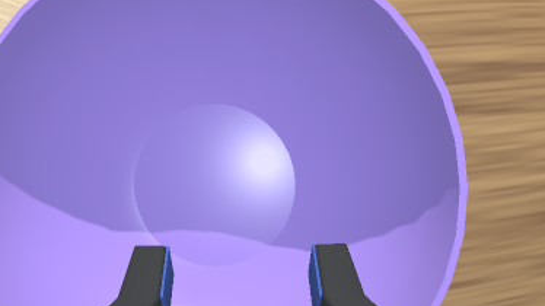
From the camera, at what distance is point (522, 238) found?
228 mm

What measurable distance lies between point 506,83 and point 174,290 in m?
0.198

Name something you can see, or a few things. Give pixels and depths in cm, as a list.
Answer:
- bowl (210, 159): 22.4 cm

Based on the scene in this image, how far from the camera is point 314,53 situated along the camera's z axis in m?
0.202

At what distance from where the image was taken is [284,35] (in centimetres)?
20.3

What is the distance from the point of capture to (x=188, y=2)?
195mm

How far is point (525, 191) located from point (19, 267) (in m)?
0.248

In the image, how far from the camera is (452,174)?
0.525ft

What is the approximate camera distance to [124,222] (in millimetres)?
223

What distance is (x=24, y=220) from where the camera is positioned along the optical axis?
0.628 feet

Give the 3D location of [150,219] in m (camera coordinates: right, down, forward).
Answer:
(-0.059, 0.032, 0.224)

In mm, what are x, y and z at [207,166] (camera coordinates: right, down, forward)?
(-30, 6, 224)

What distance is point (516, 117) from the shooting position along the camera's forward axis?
228 millimetres
